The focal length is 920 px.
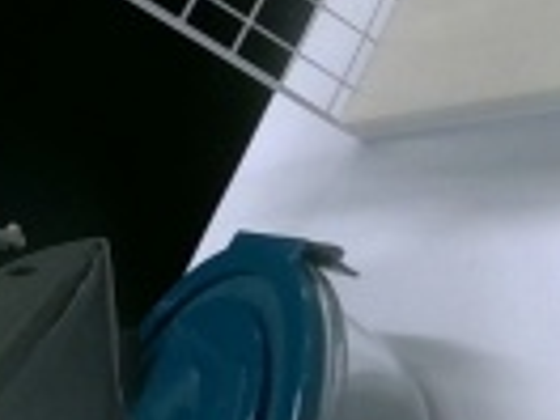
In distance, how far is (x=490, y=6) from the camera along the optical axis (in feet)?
1.16

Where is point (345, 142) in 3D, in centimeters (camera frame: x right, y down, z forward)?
(3.2, -3.2, 43.4)

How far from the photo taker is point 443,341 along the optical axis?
0.966 ft

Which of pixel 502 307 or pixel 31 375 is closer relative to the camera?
pixel 31 375

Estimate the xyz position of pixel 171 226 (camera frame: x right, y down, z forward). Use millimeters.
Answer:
(-154, 26, 1361)

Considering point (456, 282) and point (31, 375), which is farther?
point (456, 282)

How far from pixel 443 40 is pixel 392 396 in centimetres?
15.8

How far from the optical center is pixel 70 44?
130.2 cm

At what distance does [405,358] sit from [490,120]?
9.4 cm

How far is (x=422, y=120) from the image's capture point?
1.210ft

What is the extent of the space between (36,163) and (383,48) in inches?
36.88

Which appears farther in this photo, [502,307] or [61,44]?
[61,44]

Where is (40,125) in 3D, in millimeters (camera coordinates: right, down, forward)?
(-321, -114, 1283)

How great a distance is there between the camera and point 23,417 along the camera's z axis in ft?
0.26

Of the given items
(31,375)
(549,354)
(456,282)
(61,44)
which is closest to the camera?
(31,375)

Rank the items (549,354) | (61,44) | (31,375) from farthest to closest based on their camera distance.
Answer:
(61,44)
(549,354)
(31,375)

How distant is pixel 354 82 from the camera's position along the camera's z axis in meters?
0.44

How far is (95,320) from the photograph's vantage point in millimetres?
95

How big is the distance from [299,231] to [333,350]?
17.3 cm

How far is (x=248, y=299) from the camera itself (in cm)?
29.3

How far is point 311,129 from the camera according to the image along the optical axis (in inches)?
18.70

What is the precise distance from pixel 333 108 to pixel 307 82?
0.187 ft

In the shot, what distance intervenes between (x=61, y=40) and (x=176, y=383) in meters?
1.06
